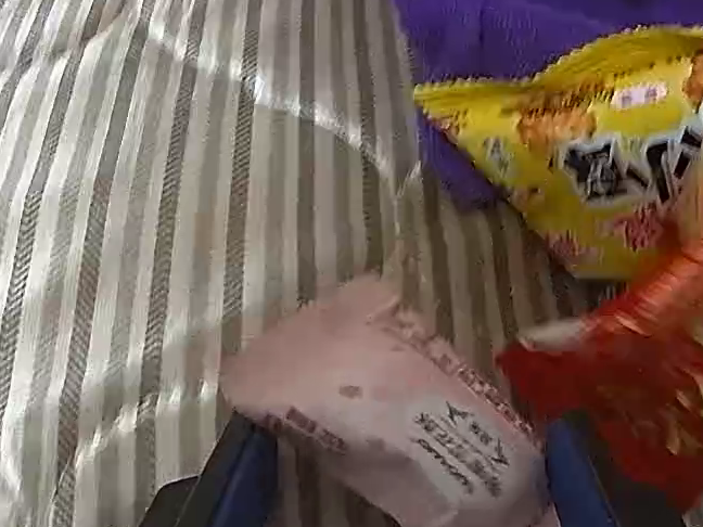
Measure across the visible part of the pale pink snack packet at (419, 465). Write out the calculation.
Physical size: about 3.1 cm
Opposite edges: (378, 510), (493, 387)
Apparent size = sqrt((493 - 378)^2 + (510 - 387)^2) = 168 px
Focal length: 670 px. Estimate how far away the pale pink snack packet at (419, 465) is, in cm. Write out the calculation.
Distance from the camera = focal length * physical size / apparent size = 670 * 3.1 / 168 = 12.4 cm
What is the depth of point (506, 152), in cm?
15.0
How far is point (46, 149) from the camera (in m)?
0.14
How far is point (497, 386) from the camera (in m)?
0.14
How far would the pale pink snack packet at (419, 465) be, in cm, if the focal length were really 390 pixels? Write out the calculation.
Distance from the camera = focal length * physical size / apparent size = 390 * 3.1 / 168 = 7.2 cm
